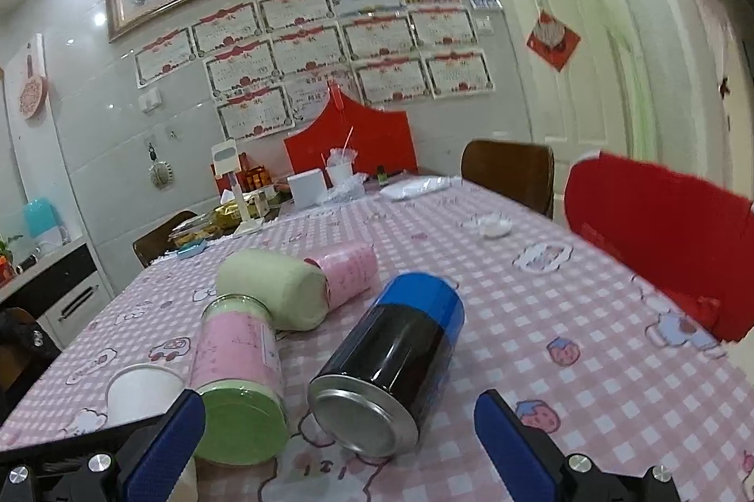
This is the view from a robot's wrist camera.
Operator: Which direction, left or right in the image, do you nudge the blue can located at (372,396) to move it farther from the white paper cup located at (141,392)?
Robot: Right
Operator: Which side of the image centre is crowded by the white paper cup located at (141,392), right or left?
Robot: Left
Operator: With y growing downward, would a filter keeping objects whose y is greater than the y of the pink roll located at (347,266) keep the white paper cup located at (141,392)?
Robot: Yes
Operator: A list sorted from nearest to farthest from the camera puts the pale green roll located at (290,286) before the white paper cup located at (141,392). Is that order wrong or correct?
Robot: Wrong
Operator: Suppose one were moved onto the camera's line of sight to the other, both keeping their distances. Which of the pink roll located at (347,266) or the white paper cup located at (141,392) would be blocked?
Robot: The pink roll
